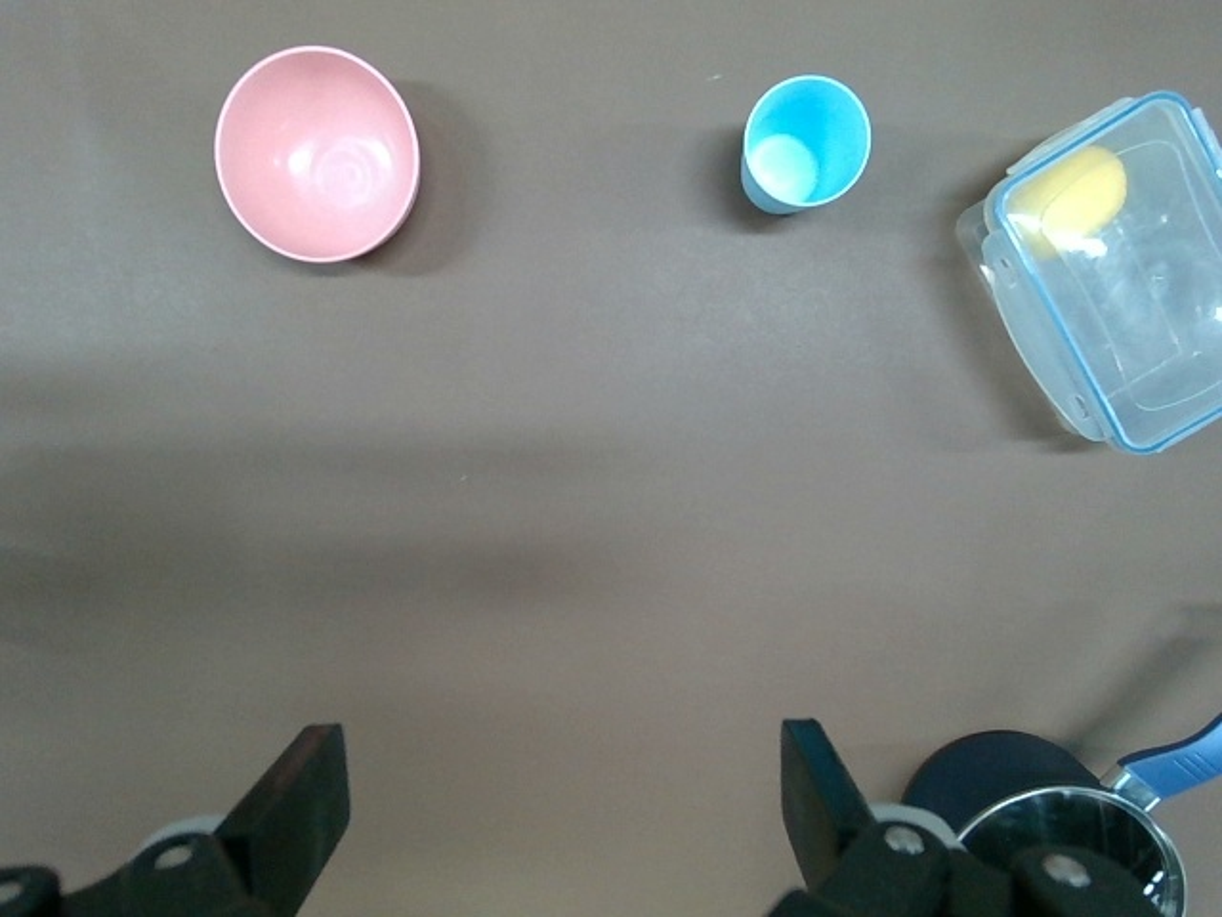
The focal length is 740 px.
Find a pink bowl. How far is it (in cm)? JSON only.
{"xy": [316, 132], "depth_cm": 50.9}
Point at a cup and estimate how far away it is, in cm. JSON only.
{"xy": [808, 125], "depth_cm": 49.2}
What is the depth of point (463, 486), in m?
0.56
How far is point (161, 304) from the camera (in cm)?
54.1
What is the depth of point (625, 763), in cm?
58.6
